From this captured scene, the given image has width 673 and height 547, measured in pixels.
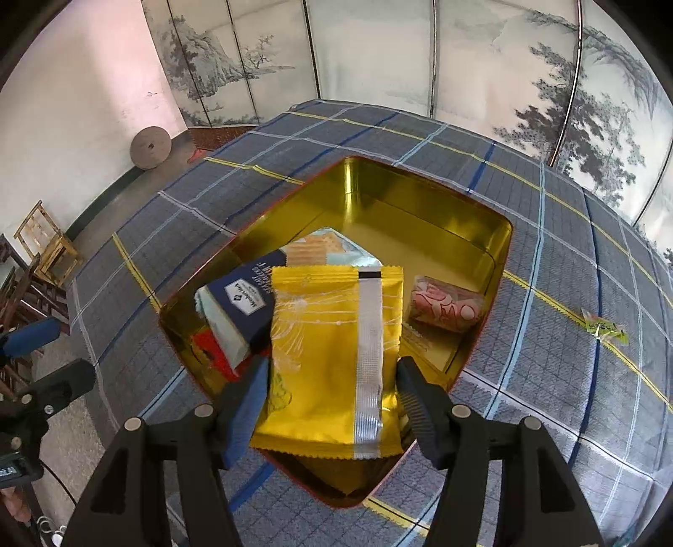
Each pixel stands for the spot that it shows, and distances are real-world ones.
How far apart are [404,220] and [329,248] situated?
4.12 inches

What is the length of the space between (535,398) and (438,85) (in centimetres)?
99.7

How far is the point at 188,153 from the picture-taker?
1988 mm

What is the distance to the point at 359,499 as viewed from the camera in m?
0.091

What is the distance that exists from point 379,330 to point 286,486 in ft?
0.393

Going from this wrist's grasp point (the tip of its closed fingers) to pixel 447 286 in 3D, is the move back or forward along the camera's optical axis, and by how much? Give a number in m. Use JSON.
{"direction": "forward", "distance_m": 0.034}

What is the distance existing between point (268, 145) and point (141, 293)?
31.2 cm

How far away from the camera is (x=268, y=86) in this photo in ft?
3.238

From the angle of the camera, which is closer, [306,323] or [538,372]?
[306,323]

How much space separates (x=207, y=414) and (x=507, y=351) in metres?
0.201

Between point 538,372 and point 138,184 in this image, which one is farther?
point 138,184

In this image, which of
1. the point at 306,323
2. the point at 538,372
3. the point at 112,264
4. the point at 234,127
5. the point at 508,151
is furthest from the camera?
the point at 234,127

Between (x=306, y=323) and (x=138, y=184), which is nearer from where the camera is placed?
(x=306, y=323)

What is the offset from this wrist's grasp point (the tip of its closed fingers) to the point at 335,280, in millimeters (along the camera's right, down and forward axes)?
(1, -42, 6)

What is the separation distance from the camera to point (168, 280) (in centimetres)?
23.6

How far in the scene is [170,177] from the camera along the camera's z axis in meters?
1.755

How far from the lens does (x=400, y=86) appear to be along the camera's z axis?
73.4 cm

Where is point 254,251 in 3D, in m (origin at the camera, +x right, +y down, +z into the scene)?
(-0.064, -0.033, 0.208)

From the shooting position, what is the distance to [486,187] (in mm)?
277

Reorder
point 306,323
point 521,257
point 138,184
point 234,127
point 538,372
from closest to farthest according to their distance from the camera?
point 306,323 → point 538,372 → point 521,257 → point 234,127 → point 138,184

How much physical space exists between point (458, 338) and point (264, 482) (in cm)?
17.1

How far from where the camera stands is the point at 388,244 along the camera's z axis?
0.231 meters

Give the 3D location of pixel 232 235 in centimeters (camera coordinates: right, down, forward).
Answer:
(-10.6, -5.9, 25.9)

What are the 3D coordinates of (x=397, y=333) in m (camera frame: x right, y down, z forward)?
(0.032, 0.020, 0.121)

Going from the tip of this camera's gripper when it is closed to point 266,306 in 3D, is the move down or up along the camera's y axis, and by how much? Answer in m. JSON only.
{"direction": "up", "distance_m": 0.028}

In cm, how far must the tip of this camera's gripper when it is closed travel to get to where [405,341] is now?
7.2

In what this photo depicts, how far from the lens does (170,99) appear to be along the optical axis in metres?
1.781
